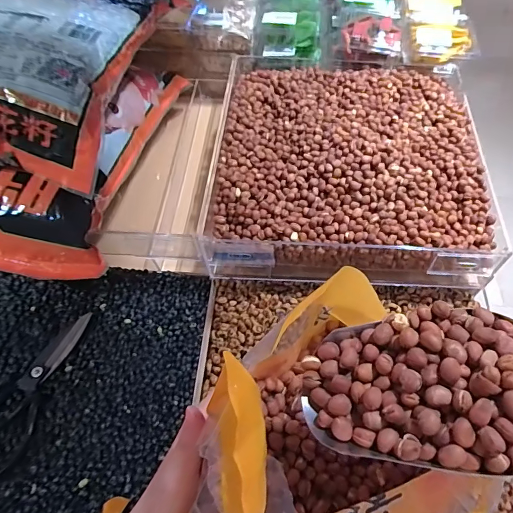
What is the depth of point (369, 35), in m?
0.690
